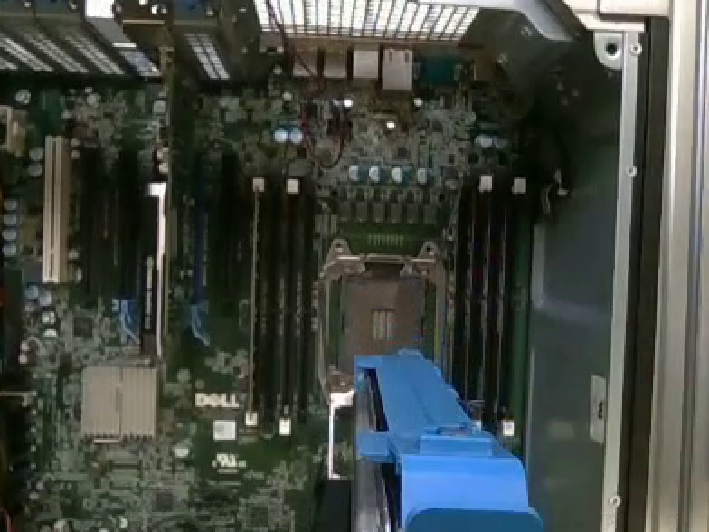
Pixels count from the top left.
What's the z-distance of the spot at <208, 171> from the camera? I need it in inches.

17.0 inches

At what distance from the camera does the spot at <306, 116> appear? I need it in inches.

17.0 inches

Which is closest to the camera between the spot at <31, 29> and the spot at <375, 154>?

The spot at <31, 29>

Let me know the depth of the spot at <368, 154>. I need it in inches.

17.2 inches

